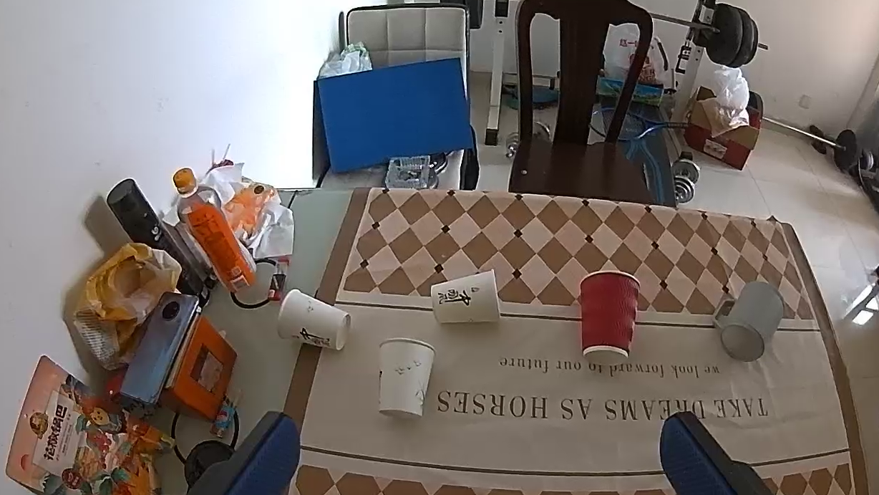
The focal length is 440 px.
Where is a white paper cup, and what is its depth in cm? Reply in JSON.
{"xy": [404, 361], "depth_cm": 52.4}
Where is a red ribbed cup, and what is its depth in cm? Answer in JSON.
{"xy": [607, 296], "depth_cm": 57.0}
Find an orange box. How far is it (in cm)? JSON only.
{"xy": [730, 147], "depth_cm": 197.3}
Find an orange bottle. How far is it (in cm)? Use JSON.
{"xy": [197, 205], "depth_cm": 50.9}
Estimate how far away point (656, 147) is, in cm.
183.0
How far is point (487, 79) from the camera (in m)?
2.400
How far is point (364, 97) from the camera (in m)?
1.163
